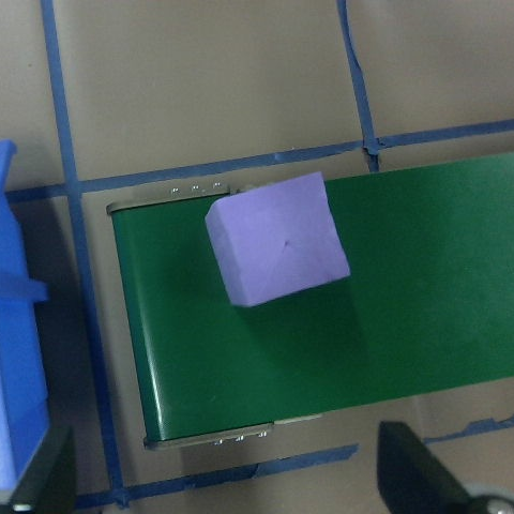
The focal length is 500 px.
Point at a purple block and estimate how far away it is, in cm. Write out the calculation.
Pixel: (274, 240)
Edge pixels: (216, 258), (333, 223)
Size in the image = sqrt((333 - 216)^2 + (258 - 223)^2) = 122 px
Real size ≈ 7.2 cm
Distance = focal length * real size / size in the image = 500 * 7.2 / 122 = 29.5 cm
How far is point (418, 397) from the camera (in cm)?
38.0
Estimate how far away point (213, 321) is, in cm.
31.2
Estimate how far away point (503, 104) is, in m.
0.409
